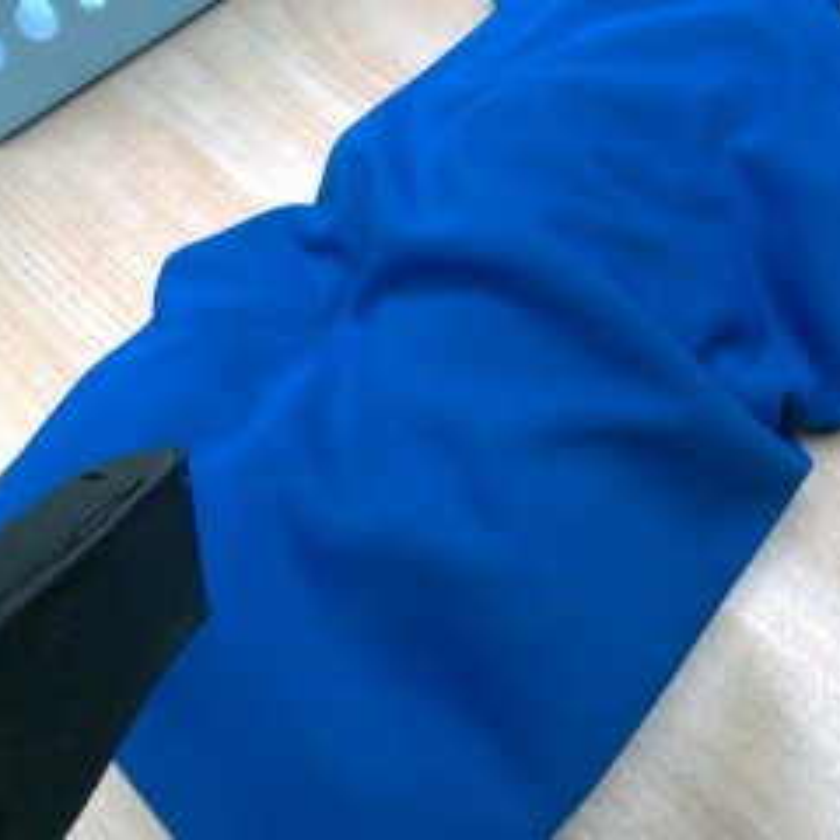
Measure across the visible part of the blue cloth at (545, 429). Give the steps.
True size ≈ 11.2 cm
Endpoints: (303, 204), (723, 594)
Size in the image = √((723 − 303)² + (594 − 204)²) = 573 px
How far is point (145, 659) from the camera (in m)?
0.077
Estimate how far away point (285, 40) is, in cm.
20.5
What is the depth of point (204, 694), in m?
0.116
